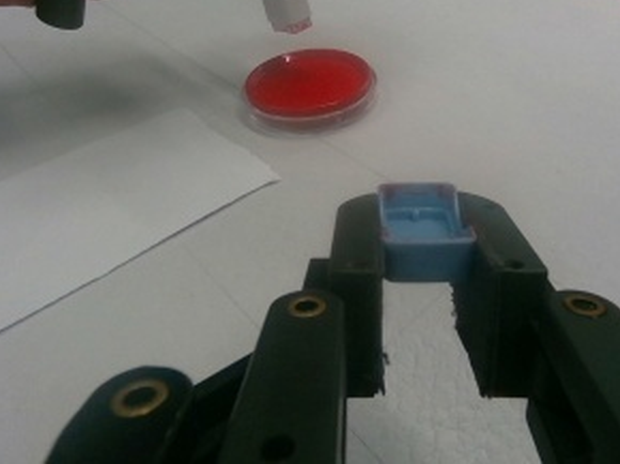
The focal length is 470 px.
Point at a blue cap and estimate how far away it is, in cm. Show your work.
Position in the image: (422, 232)
Edge pixels: (381, 232), (473, 232)
Size in pixels = 473 - 381 = 92 px
Real size ≈ 1.8 cm
Depth = focal length × real size / size in pixels = 470 × 1.8 / 92 = 9.2 cm
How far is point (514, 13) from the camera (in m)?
0.368
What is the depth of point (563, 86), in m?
0.284
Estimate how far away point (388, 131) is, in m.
0.258
